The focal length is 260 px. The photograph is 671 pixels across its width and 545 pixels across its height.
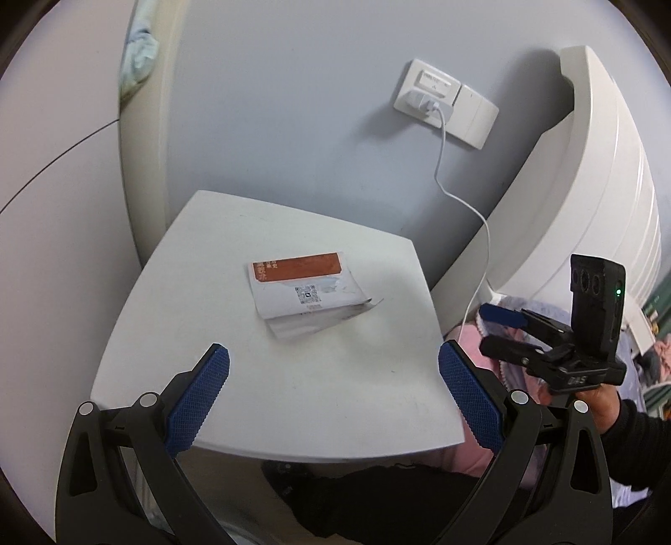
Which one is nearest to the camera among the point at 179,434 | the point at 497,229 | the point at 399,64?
the point at 179,434

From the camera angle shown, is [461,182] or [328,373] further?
[461,182]

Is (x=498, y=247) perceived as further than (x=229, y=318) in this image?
Yes

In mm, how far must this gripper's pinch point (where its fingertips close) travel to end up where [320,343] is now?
132

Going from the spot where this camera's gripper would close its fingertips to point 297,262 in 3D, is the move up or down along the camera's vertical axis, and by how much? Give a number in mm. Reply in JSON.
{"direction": "up", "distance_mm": 48}

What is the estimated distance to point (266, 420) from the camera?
0.191 metres

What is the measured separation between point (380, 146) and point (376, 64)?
0.470 ft

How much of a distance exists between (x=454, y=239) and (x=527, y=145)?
10.52 inches

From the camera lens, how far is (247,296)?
26.3 centimetres

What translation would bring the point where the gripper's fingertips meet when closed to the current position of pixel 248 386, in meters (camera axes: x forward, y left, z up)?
(0.074, 0.073, -0.064)

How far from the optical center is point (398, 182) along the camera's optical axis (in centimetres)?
43.9

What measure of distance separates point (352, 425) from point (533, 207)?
1.347ft

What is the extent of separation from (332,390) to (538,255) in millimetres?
367

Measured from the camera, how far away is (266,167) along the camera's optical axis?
41.3cm

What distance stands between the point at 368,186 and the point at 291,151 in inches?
5.92

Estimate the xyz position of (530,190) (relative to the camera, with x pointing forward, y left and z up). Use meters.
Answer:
(0.327, -0.335, 0.141)

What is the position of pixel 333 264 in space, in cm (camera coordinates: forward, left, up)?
(33.2, -0.2, 1.2)

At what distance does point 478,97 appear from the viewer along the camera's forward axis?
0.304m

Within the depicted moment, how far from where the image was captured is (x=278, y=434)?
7.31 inches

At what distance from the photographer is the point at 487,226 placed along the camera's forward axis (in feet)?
1.408

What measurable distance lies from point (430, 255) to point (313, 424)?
1.484ft

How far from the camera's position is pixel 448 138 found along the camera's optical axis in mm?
375

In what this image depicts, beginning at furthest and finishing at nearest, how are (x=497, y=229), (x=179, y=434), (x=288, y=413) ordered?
(x=497, y=229)
(x=288, y=413)
(x=179, y=434)

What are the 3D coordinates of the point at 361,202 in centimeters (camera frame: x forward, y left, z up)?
(46.8, -5.5, 13.2)

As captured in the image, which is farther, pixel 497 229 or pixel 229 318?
pixel 497 229

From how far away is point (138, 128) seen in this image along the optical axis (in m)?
0.296

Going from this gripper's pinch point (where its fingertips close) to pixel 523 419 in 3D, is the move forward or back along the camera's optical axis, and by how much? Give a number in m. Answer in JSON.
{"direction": "back", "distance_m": 0.078}
